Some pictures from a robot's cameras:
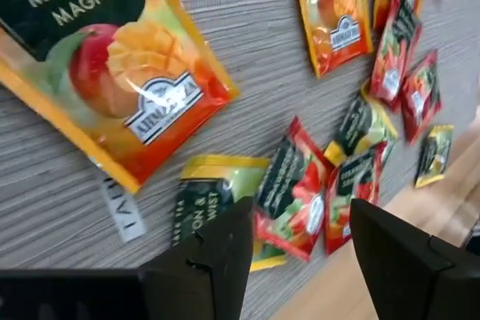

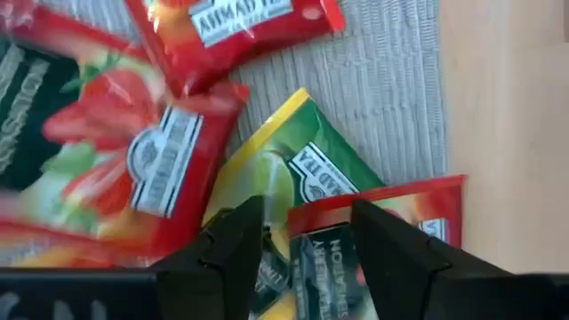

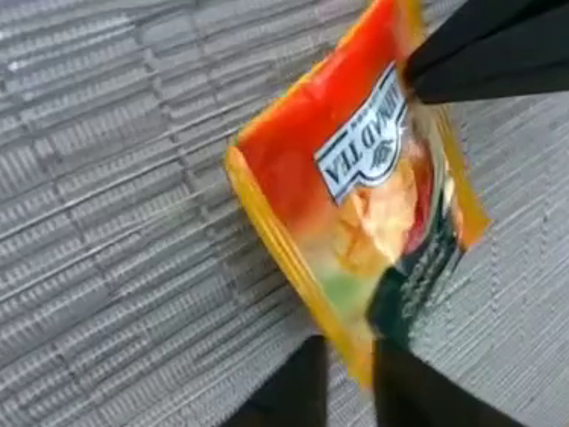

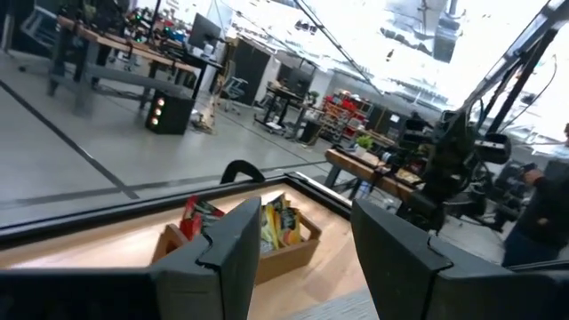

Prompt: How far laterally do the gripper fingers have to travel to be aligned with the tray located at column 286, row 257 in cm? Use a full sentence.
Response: Relative to the jaws, the side-to-side position of the tray located at column 286, row 257 is 1.1 centimetres to the left.

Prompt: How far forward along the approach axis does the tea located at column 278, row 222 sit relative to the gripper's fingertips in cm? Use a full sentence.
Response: The fingertips would draw level with the tea located at column 278, row 222 after a forward move of 27.4 centimetres.

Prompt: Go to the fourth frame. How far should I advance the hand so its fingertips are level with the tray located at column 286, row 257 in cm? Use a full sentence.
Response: Ignoring sideways offset, the tray located at column 286, row 257 is ahead of the fingertips along the approach axis by 24.6 centimetres.

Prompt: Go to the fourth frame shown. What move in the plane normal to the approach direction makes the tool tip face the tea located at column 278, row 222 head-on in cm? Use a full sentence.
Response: For the TCP to aim directly at the tea located at column 278, row 222, the required in-plane correction is 2.4 centimetres to the left and 17.2 centimetres down.

